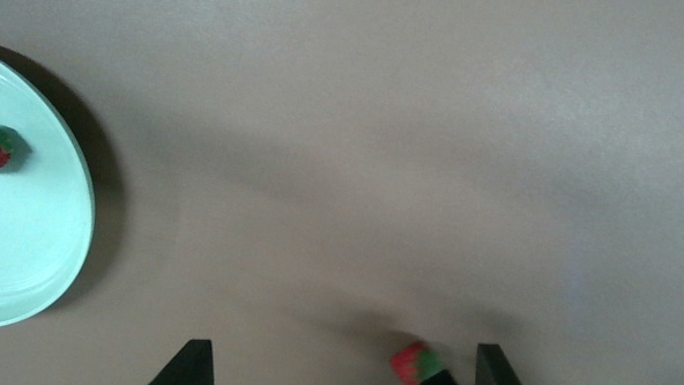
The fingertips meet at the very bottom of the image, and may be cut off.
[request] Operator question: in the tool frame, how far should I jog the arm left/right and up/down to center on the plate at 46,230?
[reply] Left 8.5 inches and up 1.1 inches.
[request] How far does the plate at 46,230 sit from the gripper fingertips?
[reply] 10.3 inches.
